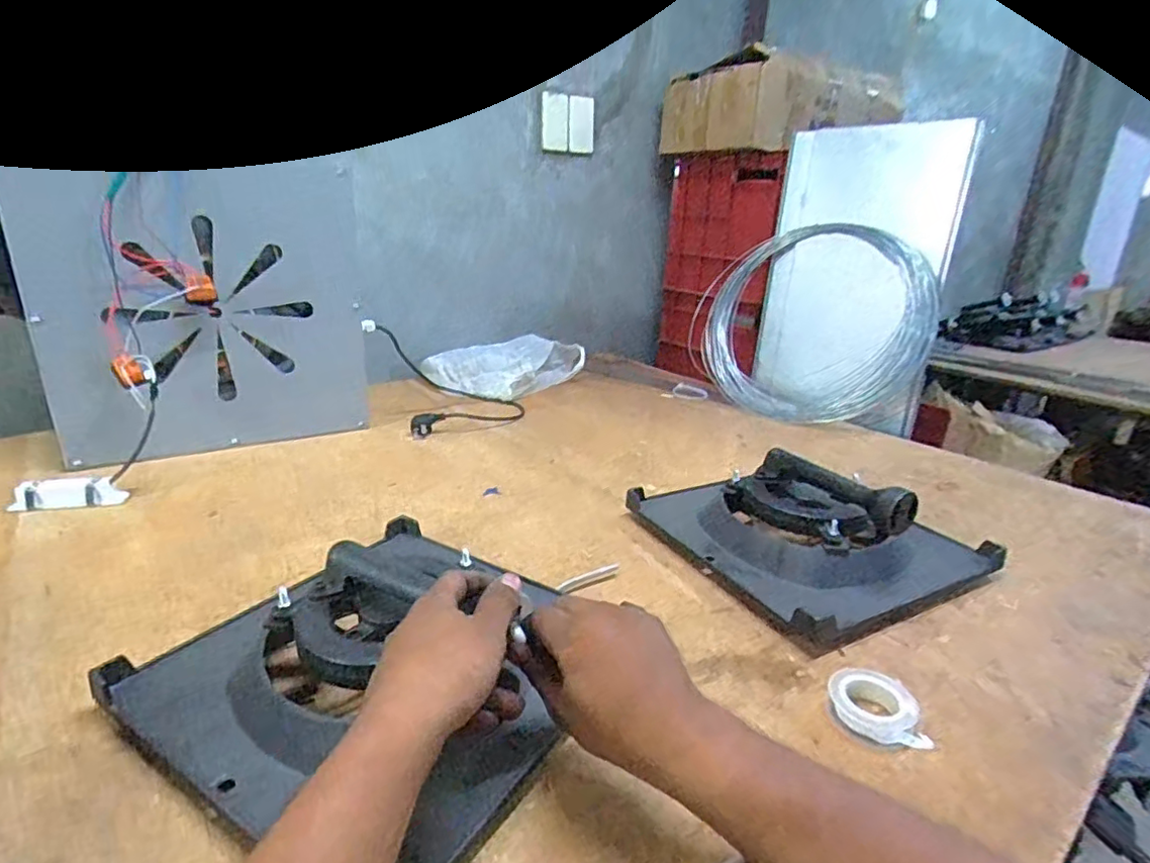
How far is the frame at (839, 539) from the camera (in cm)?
68.3
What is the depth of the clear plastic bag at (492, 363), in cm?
133.0
